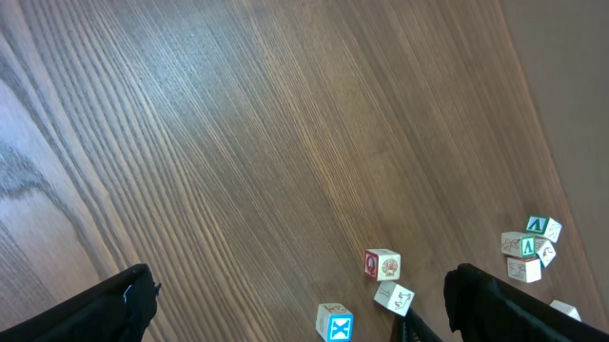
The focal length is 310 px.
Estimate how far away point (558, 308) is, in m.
0.48
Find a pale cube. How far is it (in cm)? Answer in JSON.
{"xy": [523, 267], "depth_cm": 43.8}
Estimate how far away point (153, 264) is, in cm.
29.6
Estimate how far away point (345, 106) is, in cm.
37.0
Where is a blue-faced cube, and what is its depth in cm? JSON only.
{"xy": [335, 321], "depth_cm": 32.8}
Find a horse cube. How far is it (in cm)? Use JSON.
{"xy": [394, 295], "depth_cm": 35.4}
